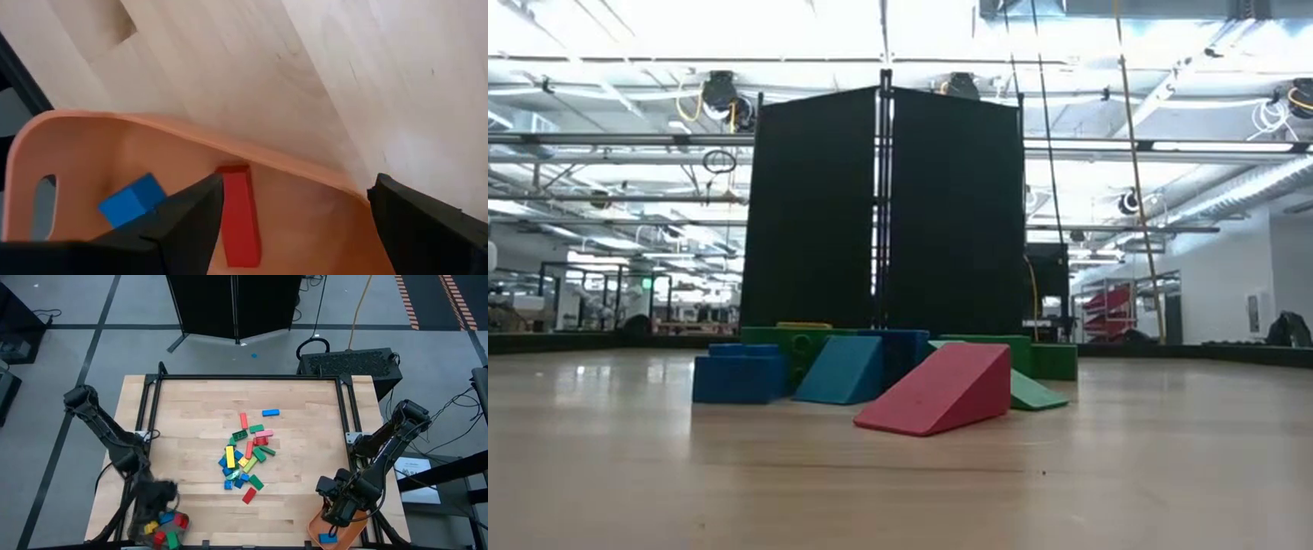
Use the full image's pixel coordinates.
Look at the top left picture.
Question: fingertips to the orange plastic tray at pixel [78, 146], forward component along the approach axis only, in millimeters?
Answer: 60

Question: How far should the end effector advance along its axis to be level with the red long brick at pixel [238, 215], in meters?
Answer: 0.075

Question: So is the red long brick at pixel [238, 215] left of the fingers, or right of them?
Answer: left

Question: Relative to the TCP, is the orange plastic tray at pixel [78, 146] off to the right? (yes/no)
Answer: No

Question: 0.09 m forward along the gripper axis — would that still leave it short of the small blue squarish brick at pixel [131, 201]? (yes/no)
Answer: No

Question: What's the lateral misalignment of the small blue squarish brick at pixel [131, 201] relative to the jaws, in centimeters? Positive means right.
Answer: -10.6

